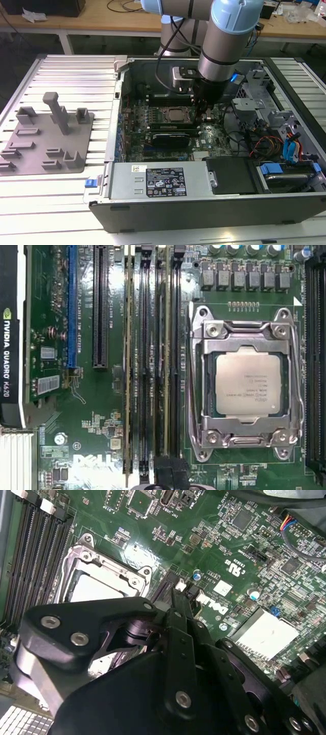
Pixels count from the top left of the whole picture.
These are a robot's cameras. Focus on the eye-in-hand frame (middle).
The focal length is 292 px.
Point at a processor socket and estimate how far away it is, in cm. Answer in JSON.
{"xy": [248, 385], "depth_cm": 18.9}
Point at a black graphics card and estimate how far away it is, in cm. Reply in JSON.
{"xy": [12, 325], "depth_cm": 11.9}
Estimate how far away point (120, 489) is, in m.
0.19
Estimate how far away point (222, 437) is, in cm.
19.0
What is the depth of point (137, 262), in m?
0.19
